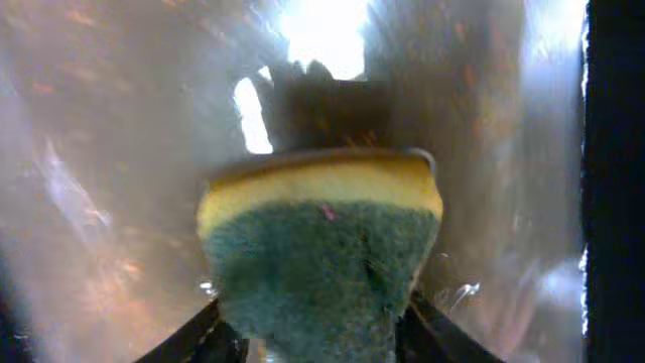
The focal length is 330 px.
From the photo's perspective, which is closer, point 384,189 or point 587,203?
point 384,189

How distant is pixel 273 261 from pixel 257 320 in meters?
0.015

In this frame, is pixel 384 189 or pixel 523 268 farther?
pixel 523 268

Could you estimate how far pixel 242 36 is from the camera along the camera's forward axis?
0.268 feet

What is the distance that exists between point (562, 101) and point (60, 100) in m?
0.132

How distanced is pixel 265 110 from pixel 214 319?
0.170ft

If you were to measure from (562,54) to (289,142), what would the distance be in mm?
72

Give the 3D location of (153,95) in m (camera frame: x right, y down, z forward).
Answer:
(-0.044, -0.022, 0.086)

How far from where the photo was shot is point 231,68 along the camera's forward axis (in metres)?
0.084

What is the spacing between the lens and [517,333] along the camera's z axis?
102 mm

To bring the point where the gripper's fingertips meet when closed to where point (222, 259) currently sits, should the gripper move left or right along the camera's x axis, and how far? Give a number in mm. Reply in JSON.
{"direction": "left", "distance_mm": 21}

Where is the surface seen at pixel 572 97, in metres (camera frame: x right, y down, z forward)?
(0.065, -0.021, 0.083)

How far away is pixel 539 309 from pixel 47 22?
0.523 ft

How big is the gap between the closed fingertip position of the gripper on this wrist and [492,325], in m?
0.056

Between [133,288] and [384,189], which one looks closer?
[384,189]

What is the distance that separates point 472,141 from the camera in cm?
8.6

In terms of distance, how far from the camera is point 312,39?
8.1cm

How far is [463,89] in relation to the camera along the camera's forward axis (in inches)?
3.27

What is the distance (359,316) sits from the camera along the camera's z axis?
7.4cm

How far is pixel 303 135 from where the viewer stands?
8.8 cm

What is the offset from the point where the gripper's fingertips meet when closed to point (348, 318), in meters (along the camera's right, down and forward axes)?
(0.007, -0.004, -0.021)

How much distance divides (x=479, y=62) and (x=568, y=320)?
84 millimetres

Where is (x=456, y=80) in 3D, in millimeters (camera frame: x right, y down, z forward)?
(35, -25, 83)

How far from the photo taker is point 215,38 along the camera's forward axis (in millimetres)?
82
